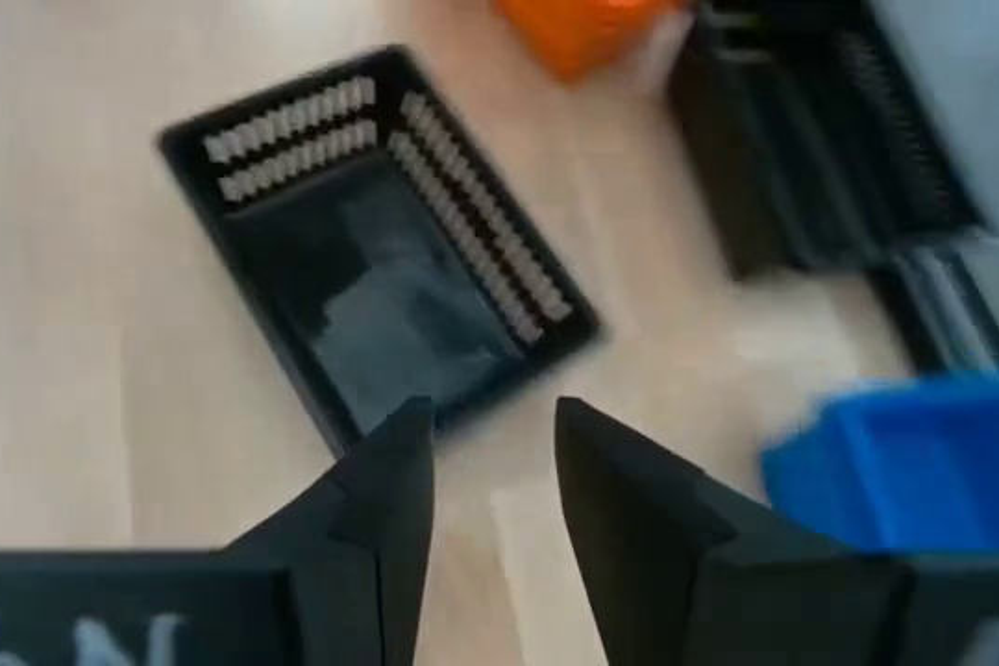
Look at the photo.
In camera terms, does the TCP go up or down to point at the blue basket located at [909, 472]?
(1) down
(2) up
1
Along the line the hand is pointing, how far ahead of the fingertips does the blue basket lie?
(1) 14.2 cm
(2) 30.3 cm
(3) 64.3 cm
1
Is the gripper more to the left than the blue basket is?
(1) Yes
(2) No
1
